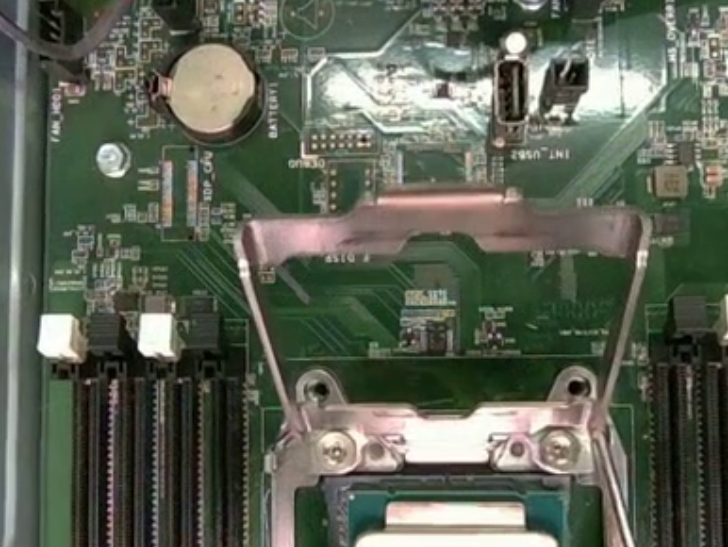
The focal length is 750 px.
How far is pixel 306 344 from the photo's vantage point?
0.165 m

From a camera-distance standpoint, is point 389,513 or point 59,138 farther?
point 59,138

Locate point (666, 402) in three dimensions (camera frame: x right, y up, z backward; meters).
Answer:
(0.064, -0.027, -0.152)

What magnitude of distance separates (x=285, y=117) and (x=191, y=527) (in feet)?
0.303

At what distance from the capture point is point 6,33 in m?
0.152

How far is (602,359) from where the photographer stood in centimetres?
15.6

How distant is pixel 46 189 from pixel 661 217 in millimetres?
138

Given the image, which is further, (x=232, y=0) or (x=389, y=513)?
(x=232, y=0)

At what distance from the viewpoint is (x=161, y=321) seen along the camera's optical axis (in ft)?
0.494

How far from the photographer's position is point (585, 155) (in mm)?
161

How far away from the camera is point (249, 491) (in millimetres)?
162

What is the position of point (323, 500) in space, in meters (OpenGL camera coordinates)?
(-0.009, -0.049, -0.159)

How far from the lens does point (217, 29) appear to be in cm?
17.4

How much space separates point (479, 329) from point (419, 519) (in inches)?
1.65

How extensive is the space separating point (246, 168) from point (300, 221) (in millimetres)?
18

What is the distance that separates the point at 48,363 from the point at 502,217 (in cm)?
10.5

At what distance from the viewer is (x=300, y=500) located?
160mm

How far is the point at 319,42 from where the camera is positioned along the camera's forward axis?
6.73 inches

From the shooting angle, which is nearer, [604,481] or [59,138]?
[604,481]

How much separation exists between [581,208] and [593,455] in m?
0.053

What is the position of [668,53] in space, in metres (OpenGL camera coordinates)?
(0.067, 0.049, -0.161)
